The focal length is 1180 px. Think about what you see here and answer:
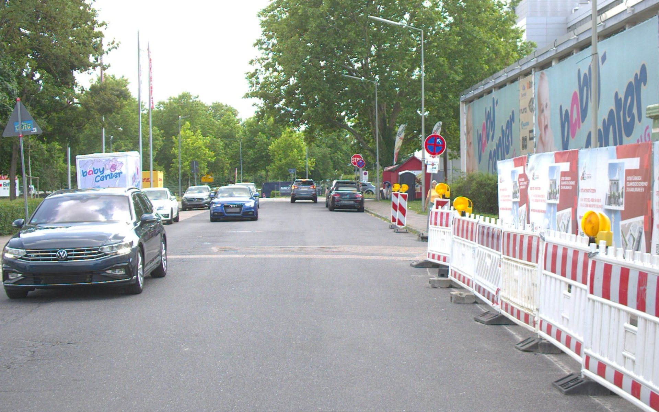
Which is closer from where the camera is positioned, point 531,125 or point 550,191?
point 550,191

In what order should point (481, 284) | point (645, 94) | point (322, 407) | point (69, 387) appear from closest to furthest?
point (322, 407) < point (69, 387) < point (481, 284) < point (645, 94)

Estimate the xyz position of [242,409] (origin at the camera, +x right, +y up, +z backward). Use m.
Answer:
(-0.58, -1.41, -8.04)

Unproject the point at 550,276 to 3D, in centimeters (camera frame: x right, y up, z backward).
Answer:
(208, -69, -1099)

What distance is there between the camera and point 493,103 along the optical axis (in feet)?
230

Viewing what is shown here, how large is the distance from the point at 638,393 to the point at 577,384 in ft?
3.97

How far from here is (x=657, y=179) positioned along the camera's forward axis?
1365cm

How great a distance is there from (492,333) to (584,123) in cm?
3631

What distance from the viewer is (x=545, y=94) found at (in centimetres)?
5488

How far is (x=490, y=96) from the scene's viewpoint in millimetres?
73537

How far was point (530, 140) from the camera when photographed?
192ft

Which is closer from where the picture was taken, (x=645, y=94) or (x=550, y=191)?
(x=550, y=191)

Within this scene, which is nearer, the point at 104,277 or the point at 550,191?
the point at 104,277

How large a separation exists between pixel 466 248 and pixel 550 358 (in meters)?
6.26

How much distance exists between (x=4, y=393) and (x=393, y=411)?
9.55 ft

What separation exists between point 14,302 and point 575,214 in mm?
8229

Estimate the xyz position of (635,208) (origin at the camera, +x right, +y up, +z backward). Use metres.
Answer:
(3.79, -0.08, -14.48)

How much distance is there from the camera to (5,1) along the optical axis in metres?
63.9

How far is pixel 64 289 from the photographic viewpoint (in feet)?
51.0

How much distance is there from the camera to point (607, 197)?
1582 centimetres

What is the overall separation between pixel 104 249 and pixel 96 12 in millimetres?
46985

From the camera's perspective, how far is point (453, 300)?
1580 centimetres

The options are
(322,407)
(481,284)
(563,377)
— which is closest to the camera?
(322,407)
